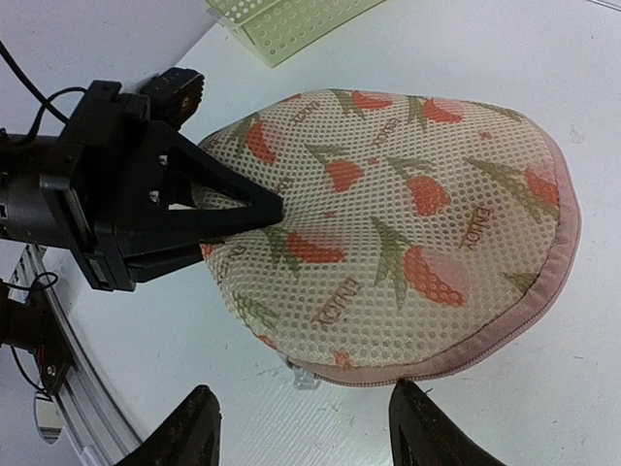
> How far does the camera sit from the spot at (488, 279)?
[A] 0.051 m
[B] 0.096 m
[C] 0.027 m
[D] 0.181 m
B
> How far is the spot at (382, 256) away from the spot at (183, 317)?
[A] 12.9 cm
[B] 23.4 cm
B
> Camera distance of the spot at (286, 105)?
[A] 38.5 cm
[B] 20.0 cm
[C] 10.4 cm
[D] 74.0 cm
B
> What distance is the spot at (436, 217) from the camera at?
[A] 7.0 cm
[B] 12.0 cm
B
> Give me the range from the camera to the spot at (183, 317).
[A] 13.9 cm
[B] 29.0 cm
B
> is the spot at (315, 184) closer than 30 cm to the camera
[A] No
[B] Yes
B
